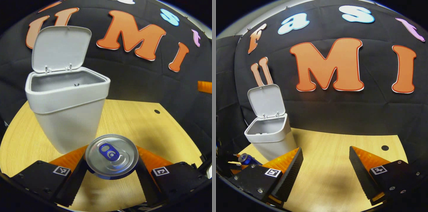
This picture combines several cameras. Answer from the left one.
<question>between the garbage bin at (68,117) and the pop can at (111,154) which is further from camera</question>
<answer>the garbage bin</answer>
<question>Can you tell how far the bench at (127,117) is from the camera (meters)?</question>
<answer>0.564 m</answer>
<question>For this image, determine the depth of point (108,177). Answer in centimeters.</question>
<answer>8.6 cm</answer>
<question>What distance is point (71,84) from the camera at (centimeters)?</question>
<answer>36.8 cm</answer>
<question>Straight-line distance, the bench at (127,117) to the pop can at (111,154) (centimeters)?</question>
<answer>47.7 cm</answer>
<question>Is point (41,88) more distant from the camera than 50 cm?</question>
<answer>no</answer>
